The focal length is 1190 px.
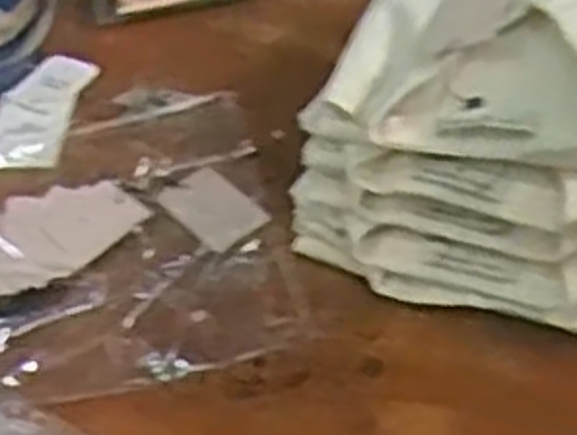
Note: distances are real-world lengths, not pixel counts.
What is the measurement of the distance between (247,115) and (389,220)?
19.2 cm

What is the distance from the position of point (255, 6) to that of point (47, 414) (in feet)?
1.447

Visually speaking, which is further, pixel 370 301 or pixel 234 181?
pixel 234 181

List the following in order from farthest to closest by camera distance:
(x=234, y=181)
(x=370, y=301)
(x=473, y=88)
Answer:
(x=234, y=181) → (x=370, y=301) → (x=473, y=88)

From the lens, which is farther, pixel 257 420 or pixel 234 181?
pixel 234 181

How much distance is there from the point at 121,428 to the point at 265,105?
297 mm

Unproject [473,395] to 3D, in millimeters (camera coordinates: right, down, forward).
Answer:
(120, 116, 769)

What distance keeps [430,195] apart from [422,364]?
114 millimetres

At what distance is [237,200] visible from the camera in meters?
0.905

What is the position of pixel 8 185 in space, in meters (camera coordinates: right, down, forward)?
(-0.211, -0.024, 0.907)

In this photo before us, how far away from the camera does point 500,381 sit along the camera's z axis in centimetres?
77.6

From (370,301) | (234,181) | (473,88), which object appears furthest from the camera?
(234,181)

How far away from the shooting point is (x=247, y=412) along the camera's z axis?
0.777 metres

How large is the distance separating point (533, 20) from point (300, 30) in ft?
1.038

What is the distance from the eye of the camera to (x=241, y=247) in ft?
2.736

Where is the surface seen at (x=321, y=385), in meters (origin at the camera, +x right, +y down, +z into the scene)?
(0.022, 0.112, 0.790)

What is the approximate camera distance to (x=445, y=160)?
750mm

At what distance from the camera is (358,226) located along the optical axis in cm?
81.1

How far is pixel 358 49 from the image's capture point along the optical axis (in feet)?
2.627

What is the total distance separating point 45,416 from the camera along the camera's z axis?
29.93 inches

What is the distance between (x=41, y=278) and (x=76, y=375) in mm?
112

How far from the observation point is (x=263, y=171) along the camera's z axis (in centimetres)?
91.9
